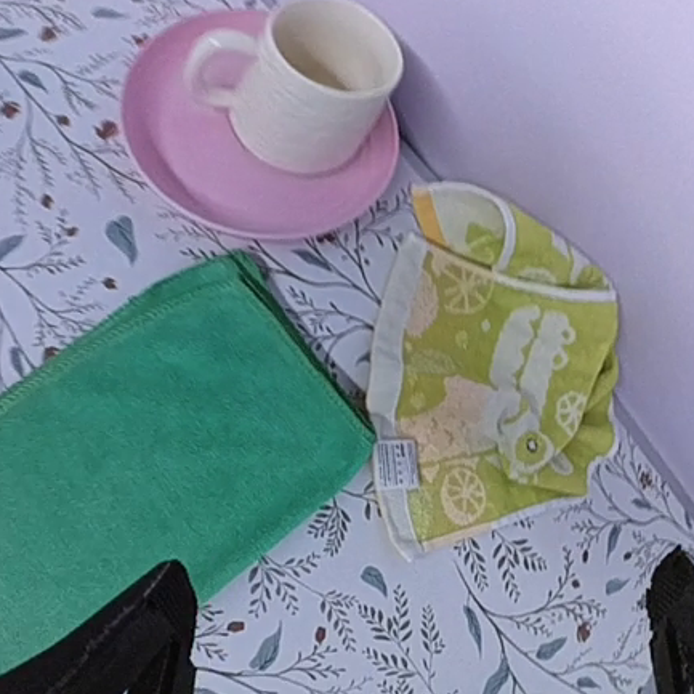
Moving sideways, through which edge could the green towel near 186,431 leave the frame only after the longer trip: left or right?

Right.

Suppose a robot must pull the pink saucer near 183,143, not push it, so it ends up further off-centre in the image. Which side of the pink saucer near 183,143 should the gripper hold, left or right?

Left.

Which vertical edge of the picture, left or right, is nearest to the pink saucer near 183,143?

Left.

